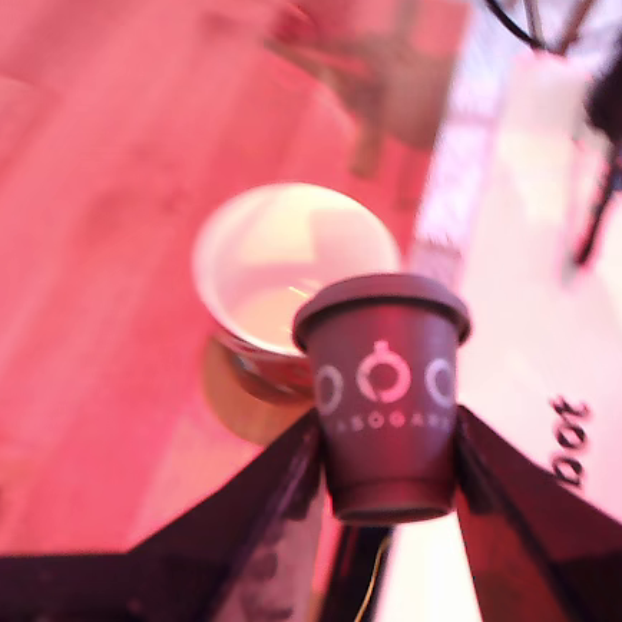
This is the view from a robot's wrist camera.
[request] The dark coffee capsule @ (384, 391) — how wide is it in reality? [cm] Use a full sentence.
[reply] The dark coffee capsule @ (384, 391) is roughly 2.4 cm across.
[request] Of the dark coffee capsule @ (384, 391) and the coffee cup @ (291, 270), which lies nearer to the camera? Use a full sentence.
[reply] From the camera's viewpoint, the closer of the dark coffee capsule @ (384, 391) and the coffee cup @ (291, 270) is the dark coffee capsule.
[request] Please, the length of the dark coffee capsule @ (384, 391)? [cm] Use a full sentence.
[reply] The longest measurement of the dark coffee capsule @ (384, 391) is around 4.1 cm.
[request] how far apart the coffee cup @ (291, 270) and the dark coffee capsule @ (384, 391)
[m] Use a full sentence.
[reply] From the coffee cup @ (291, 270) to the dark coffee capsule @ (384, 391) it is 0.212 m.
